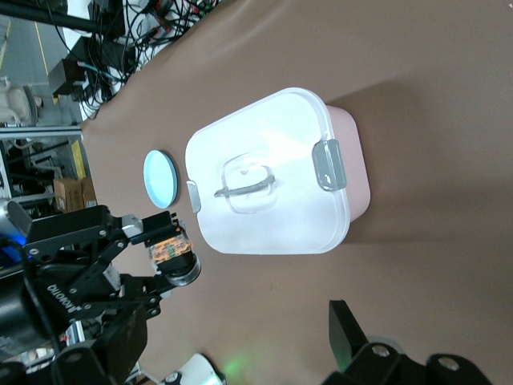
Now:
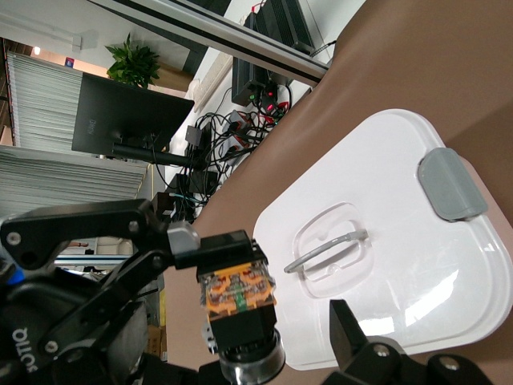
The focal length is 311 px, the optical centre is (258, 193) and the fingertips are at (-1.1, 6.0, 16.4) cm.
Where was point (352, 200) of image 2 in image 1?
[266, 152]
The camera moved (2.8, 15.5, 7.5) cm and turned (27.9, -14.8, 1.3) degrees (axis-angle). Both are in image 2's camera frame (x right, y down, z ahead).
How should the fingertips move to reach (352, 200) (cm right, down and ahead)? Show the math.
Same point in image 1: (266, 152)
Lens distortion: small
Without the rotation = (266, 152) rotated by (-27.9, 14.8, -1.3) degrees = (354, 310)
Shift in y = 310 - 200 = 110 px
Pixels from centre = 310 - 193 = 117 px
Depth = (focal length * move down - pixels from centre * move ahead) / shift = (311 * 15.5 - 117 * 7.5) / 110 = (4820.5 - 877.5) / 110 = 3943 / 110 = 35.8 cm
Right of the camera = (x - centre x) * depth / focal length = (352 - 258) * 35.8 / 311 = 10.8 cm
Down from the camera = (y - centre y) * depth / focal length = (200 - 193) * 35.8 / 311 = 0.8 cm
From the fingertips = (right, down, depth) - fingertips = (10.8, 0.8, 35.8) - (-1.1, 6.0, 16.4) = (11.9, -5.2, 19.4) cm
Would the fingertips close on that exact spot? no
